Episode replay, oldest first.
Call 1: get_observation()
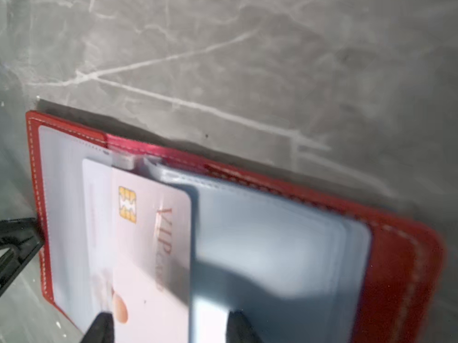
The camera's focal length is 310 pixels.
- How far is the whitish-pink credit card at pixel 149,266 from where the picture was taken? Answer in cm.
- 11.9 cm or so.
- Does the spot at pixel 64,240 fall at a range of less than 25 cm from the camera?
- Yes
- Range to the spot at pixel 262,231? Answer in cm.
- The camera is 9.5 cm from the spot at pixel 262,231.
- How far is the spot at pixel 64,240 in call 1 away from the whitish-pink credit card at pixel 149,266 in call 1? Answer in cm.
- Approximately 5.9 cm.
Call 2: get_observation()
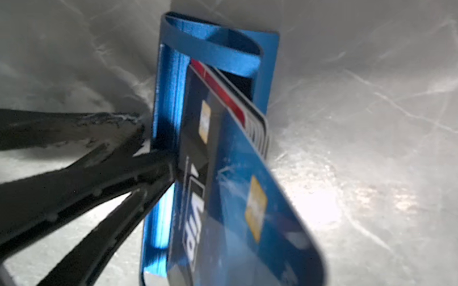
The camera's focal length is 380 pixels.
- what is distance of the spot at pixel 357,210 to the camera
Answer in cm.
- It's about 16.7 cm away.
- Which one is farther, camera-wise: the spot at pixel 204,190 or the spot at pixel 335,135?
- It would be the spot at pixel 335,135.
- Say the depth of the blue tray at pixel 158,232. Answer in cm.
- It's roughly 16.5 cm from the lens.
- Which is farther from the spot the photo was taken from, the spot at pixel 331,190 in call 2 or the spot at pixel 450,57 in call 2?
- The more distant is the spot at pixel 331,190 in call 2.
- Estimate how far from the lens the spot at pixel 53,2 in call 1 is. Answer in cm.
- It's about 11.3 cm away.
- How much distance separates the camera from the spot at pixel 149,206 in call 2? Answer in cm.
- 14.9 cm.
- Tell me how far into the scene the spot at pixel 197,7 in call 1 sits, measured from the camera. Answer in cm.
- 8.8 cm, roughly.
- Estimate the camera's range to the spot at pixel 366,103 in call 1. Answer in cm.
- I'd say 7.8 cm.
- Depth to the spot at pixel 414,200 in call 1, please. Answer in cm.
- That's 7.9 cm.
